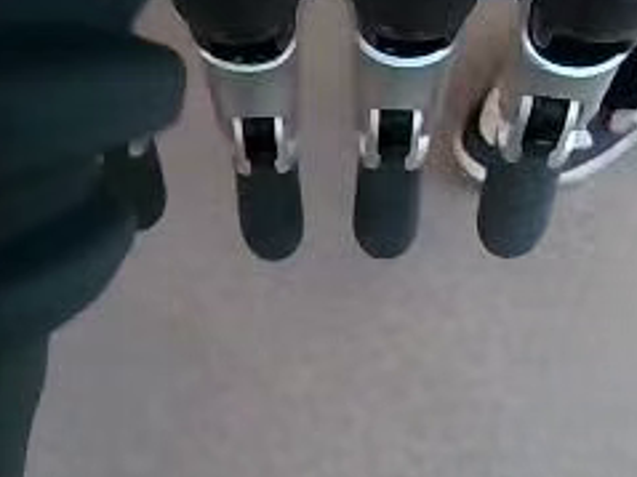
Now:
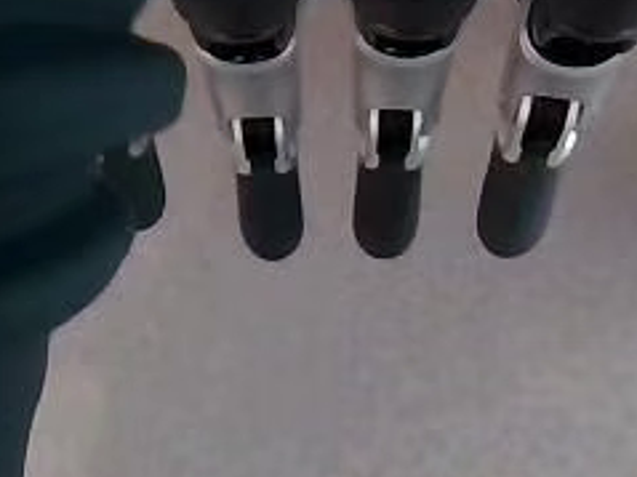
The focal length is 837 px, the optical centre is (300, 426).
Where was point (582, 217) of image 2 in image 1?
[330, 171]
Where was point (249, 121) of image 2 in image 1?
on the gripper
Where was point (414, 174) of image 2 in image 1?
on the gripper
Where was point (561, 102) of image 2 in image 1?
on the gripper
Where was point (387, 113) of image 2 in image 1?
on the gripper
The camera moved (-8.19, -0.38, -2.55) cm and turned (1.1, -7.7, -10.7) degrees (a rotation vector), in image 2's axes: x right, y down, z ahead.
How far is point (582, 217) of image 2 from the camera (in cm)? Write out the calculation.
Same point in image 1: (330, 171)
Lens distortion: small
Corrected for the turn = (330, 171) rotated by (-1.1, 7.7, 10.7) degrees = (489, 205)
Disparity in x = 489 - 582 = -93 px
Pixels from centre = 489 - 300 = 189 px
Depth = (focal length * move right - pixels from centre * move ahead) / disparity = (837 * (-8.19) - 189 * (-2.55)) / (-93) = (-6855.03 - (-481.95)) / (-93) = -6373.08 / (-93) = 68.5 cm
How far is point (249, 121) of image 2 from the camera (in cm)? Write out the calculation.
Same point in image 1: it moves with the camera, so can't triangulate
Depth: about 15.8 cm
